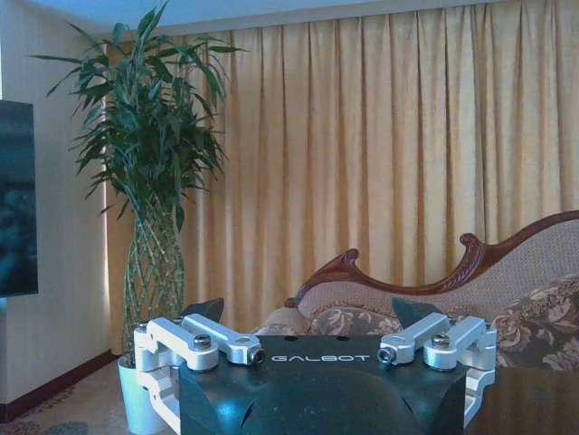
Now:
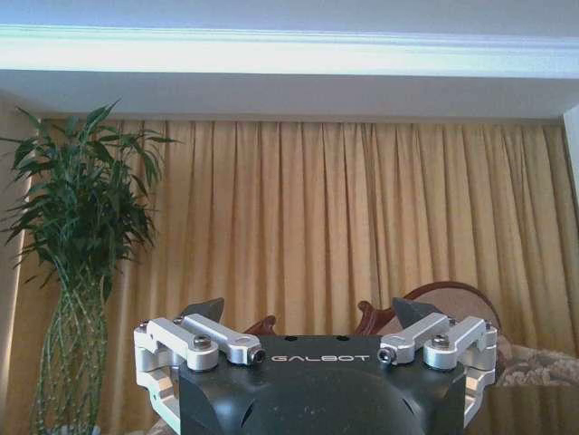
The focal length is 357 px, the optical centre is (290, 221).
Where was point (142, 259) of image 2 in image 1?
[215, 188]
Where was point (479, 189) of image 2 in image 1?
out of view
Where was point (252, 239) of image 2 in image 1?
[331, 163]
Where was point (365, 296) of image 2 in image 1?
[467, 228]
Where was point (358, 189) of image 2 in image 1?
[463, 96]
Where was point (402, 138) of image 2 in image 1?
[529, 20]
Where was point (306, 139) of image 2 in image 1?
[395, 35]
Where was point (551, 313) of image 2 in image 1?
out of view
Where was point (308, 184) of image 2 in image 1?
[398, 93]
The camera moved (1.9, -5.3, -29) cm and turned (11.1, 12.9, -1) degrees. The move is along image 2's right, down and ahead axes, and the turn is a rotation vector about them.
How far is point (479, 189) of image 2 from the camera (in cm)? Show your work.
Match in image 1: out of view, so can't triangulate
Depth by eye ≈ 276.5 cm
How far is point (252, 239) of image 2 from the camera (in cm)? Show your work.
Match in image 1: (331, 163)
Lens distortion: small
With the camera's turn undone = (331, 163) rotated by (-11.1, -12.9, 1) degrees = (250, 233)
Shift in y = 233 - 239 = -6 px, too small to triangulate
Depth by eye ≈ 260.5 cm
